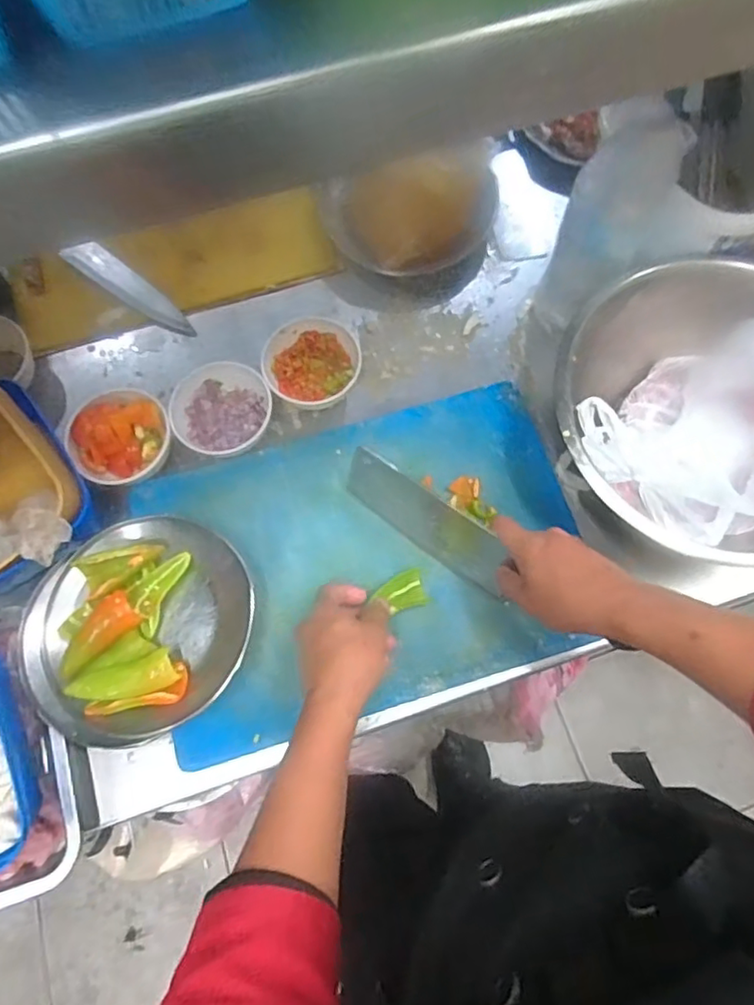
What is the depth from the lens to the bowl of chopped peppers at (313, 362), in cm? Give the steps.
Edges: (261, 364), (361, 364)
Actual size across the view ≈ 11.4 cm
Size in the image = 361 - 261 = 100 px
Focal length ≈ 600 px
Distance = focal length · actual size / size in the image = 600 · 11.4 / 100 = 68.4 cm
